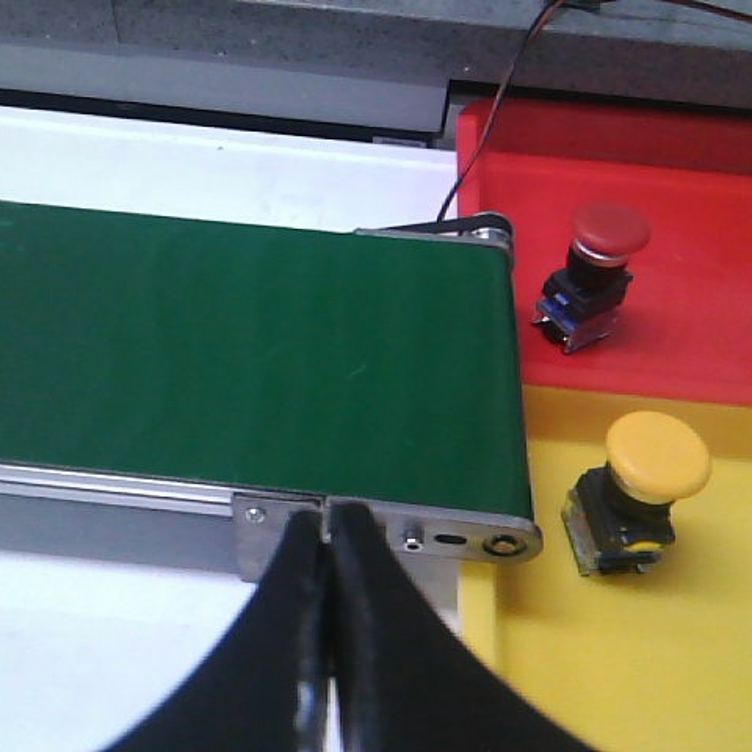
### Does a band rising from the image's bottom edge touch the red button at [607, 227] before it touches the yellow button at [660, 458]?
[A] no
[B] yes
A

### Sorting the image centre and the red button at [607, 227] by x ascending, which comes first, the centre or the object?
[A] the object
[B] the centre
B

